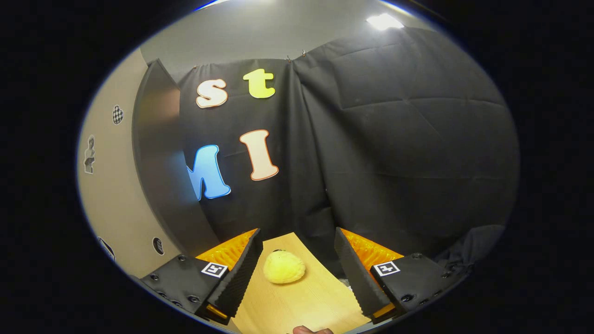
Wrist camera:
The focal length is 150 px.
How far back from the lens is the surface at <401, 111>?
A: 23 cm
B: 12 cm
C: 44 cm
C

Tell me the distance from the viewpoint to the surface at <269, 236>.
A: 219 cm
B: 156 cm
C: 80 cm
D: 112 cm
C

How far away does the surface at <231, 211> sit from the point where this was shot?
A: 169 cm
B: 71 cm
C: 260 cm
D: 110 cm
B

the depth at the surface at <389, 158>?
A: 106 cm
B: 13 cm
C: 53 cm
D: 26 cm
C

Find how much deeper the surface at <300, 145> is than the surface at <414, 105> in this image.
A: 41 cm
B: 58 cm
A

What is the Euclidean distance between the surface at <290, 245> and the surface at <389, 158>?
A: 37 cm
B: 65 cm
B

What's the distance from my viewpoint to the surface at <290, 245>?
A: 66 cm
B: 104 cm
A

